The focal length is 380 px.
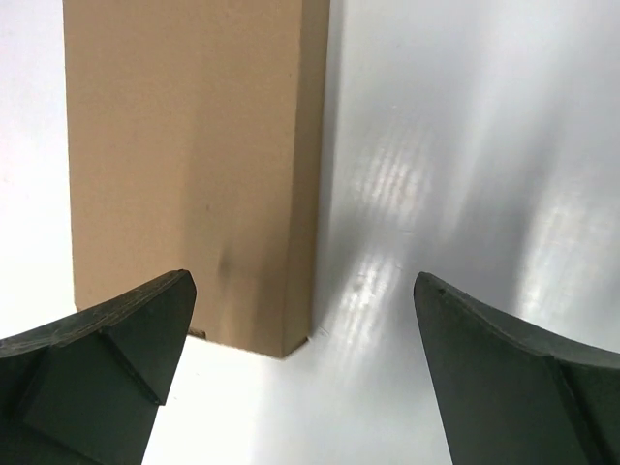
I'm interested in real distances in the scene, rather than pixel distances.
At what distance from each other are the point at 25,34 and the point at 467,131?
28.0cm

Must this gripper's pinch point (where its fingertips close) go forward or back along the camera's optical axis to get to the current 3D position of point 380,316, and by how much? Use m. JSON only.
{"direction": "forward", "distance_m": 0.030}

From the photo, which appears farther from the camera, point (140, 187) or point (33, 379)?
point (140, 187)

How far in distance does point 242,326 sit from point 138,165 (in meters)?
0.092

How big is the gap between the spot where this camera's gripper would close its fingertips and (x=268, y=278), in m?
0.020

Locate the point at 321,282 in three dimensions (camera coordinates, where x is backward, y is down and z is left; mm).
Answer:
(-188, 23, -3)

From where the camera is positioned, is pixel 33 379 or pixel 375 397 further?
pixel 375 397

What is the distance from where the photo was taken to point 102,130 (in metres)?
0.188

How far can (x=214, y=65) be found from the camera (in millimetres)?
160

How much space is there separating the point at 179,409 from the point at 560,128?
0.248 meters

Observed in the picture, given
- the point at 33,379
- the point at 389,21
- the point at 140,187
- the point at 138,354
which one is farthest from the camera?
the point at 140,187

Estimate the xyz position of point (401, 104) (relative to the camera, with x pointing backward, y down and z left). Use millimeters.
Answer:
(-165, -58, -38)

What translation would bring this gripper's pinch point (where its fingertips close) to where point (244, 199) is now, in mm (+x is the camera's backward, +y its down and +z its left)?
(-13, -32, 25)

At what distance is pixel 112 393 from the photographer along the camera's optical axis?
0.095 meters

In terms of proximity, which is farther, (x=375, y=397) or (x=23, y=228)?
(x=23, y=228)

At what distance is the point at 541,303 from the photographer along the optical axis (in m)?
0.154

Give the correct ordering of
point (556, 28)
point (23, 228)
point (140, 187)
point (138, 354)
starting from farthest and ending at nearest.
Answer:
point (23, 228) → point (140, 187) → point (556, 28) → point (138, 354)

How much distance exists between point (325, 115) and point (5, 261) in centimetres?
26.8

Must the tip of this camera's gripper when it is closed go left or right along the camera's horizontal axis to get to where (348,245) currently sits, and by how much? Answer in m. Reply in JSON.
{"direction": "right", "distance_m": 0.021}

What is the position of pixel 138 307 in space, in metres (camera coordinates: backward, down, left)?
(-0.106, 0.020, 0.050)

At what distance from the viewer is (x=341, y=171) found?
0.584 ft

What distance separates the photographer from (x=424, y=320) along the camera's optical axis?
14.0 centimetres

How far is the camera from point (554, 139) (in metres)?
0.146

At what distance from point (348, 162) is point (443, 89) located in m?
0.050

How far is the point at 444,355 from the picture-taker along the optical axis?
11.8 cm

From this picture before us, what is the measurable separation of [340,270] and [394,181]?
1.94 inches

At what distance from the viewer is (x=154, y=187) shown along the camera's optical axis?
0.589ft
